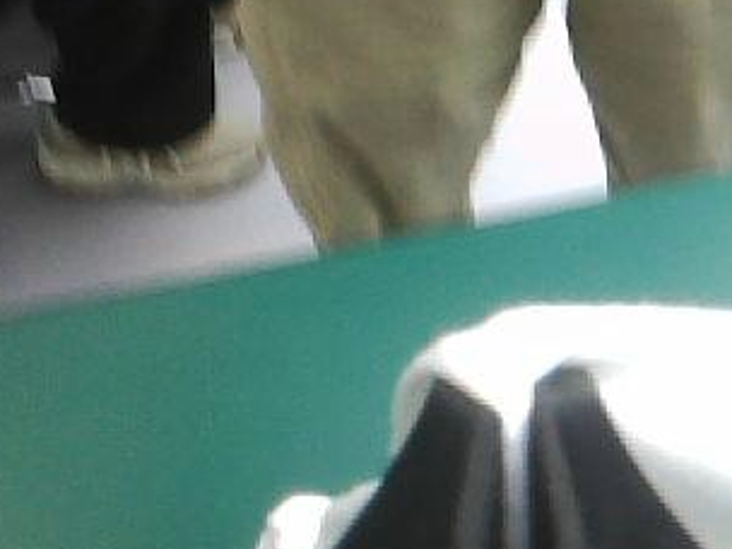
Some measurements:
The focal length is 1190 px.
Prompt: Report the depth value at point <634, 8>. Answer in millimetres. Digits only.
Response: 643

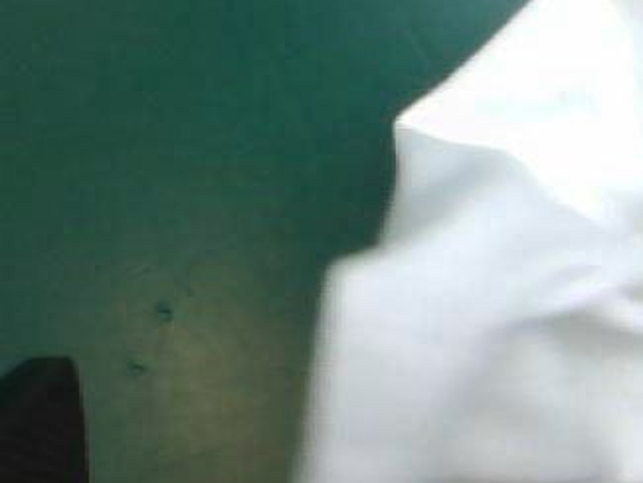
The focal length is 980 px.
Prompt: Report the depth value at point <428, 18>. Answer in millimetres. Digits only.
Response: 185

